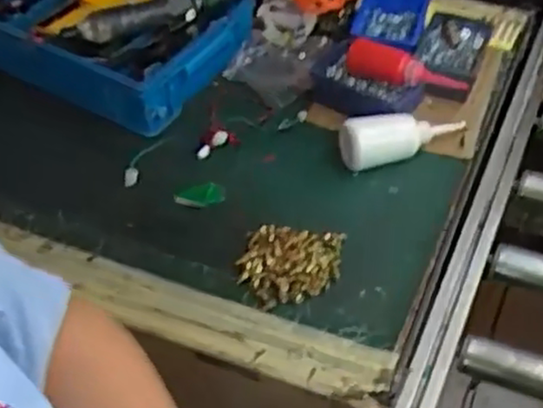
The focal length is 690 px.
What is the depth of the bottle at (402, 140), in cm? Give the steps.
Endpoints: (338, 148), (465, 129)
Physical span ≈ 16.7 cm
Span in the image = √((465 - 338)² + (148 - 129)²) = 128 px
Distance from the camera = focal length · physical span / span in the image = 690 · 16.7 / 128 = 90.0 cm
